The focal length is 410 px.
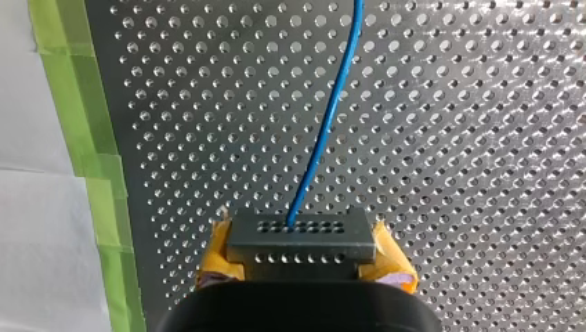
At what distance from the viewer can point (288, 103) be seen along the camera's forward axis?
36.6 cm

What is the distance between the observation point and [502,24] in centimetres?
32.5

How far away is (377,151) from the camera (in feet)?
1.247

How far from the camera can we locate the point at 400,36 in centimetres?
33.5

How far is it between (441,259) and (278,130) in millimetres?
211

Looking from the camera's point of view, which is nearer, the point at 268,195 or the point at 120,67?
the point at 120,67

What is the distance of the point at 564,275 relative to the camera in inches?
16.53

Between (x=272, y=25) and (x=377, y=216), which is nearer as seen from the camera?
(x=272, y=25)

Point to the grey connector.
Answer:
[300,237]

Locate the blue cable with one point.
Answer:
(325, 118)

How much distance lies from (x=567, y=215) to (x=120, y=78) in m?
0.428

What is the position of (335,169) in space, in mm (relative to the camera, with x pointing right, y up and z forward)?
(38, 8, 390)

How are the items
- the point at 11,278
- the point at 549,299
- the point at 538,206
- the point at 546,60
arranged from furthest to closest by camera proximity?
the point at 11,278, the point at 549,299, the point at 538,206, the point at 546,60

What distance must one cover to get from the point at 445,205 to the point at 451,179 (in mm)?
26

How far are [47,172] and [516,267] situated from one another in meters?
0.480

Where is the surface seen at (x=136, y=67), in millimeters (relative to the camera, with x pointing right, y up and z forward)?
(-138, 96, 364)

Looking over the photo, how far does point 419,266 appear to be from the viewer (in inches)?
17.07

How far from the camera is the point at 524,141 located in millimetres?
364

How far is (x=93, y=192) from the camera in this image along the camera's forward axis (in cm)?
42.4
